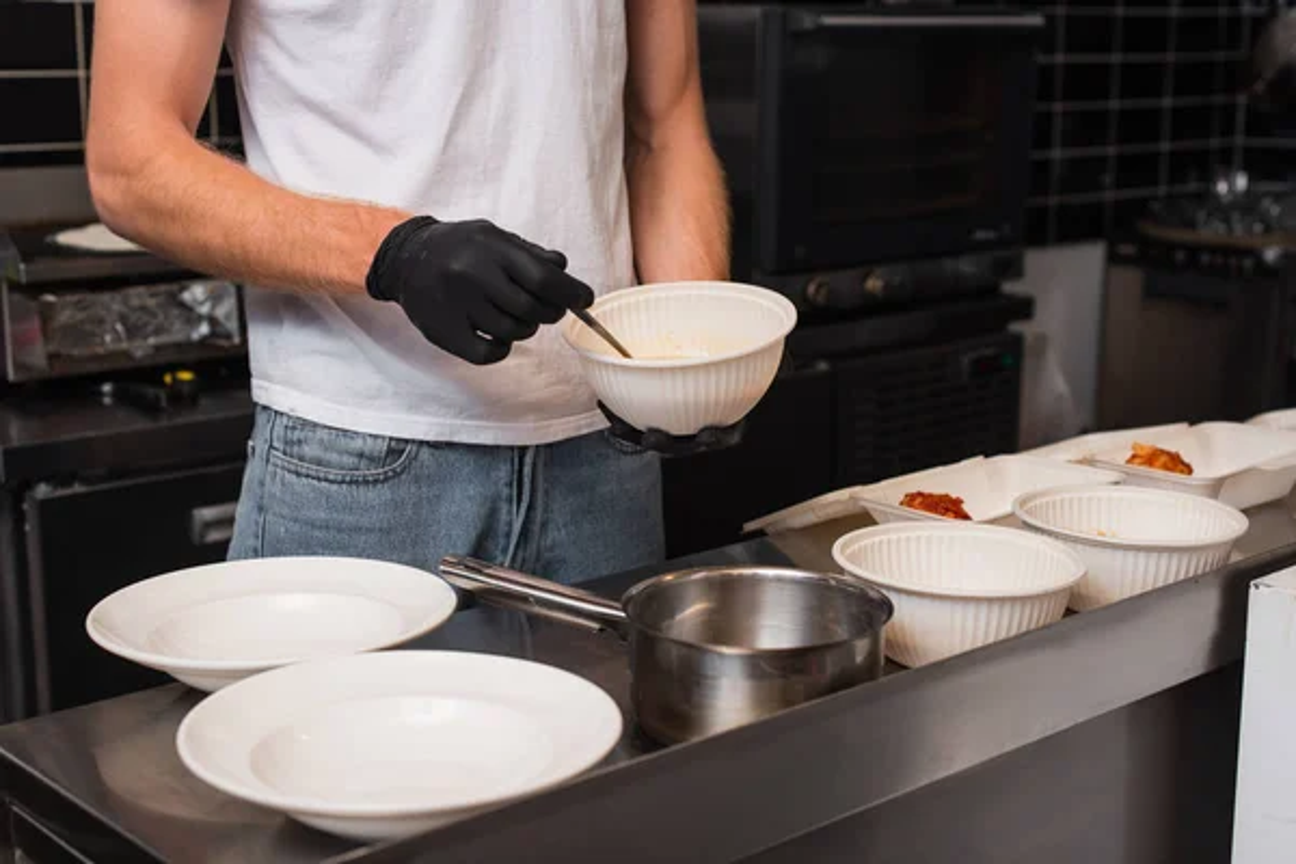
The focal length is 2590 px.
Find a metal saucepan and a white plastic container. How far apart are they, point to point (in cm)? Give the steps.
Metal saucepan: at (713, 636), depth ≈ 176.2 cm
White plastic container: at (977, 487), depth ≈ 217.3 cm
Difference in the image plane ≈ 25.0 cm
Depth difference = 217.3 − 176.2 = 41.1 cm
Distance = √(difference in the image plane² + depth difference²) = √(25.0² + 41.1²) = 48.1 cm
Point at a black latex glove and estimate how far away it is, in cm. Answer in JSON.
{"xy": [474, 286], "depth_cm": 178.7}
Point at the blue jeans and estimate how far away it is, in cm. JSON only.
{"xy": [450, 510], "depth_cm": 209.5}
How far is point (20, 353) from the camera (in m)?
2.843
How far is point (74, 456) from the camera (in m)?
2.746
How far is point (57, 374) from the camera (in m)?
2.875
